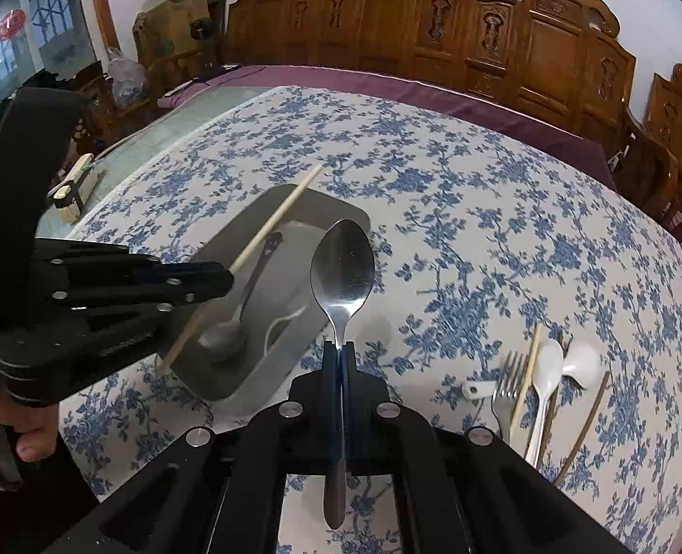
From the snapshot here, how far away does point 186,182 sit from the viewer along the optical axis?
16.16 inches

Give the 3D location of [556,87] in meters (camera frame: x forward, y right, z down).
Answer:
(0.694, 0.798, -0.701)

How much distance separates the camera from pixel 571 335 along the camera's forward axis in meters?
0.231

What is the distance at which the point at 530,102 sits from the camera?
79.1 centimetres

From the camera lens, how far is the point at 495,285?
0.888 ft

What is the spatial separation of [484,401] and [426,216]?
0.216 m

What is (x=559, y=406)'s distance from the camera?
0.193 meters

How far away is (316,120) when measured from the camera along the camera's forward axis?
1.650 ft

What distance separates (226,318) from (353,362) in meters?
0.193

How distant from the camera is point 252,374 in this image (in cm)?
18.0

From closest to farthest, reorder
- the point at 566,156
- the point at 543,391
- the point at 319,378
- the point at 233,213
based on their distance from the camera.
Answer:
1. the point at 319,378
2. the point at 543,391
3. the point at 233,213
4. the point at 566,156

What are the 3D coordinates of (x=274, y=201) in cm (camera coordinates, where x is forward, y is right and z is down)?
(30.2, -7.1, -8.0)

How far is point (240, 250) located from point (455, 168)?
0.320 metres

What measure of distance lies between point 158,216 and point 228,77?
4.283ft

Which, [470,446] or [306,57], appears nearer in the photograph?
[470,446]

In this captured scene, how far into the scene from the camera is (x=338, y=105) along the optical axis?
546 millimetres

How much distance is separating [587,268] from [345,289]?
1.135 ft

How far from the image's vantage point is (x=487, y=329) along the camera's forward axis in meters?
0.246

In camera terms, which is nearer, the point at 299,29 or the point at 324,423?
the point at 324,423

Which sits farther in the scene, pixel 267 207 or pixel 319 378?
pixel 267 207

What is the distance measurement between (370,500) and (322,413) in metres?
0.152

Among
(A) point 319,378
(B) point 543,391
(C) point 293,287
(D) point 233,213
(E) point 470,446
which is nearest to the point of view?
(E) point 470,446

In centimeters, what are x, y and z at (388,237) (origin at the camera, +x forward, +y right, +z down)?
(31.4, 5.1, -4.3)
